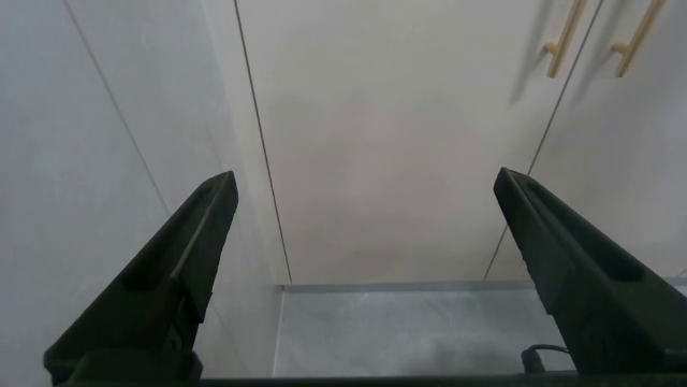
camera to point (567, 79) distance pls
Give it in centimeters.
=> About 42.7 cm.
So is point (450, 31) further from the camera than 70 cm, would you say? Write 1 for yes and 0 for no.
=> 0
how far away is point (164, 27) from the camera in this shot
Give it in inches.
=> 10.9 in from the camera.
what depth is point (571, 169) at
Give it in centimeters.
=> The camera is 51.7 cm from point (571, 169).
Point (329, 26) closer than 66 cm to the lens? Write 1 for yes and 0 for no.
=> 1
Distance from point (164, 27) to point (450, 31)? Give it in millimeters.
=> Around 292 mm, point to point.
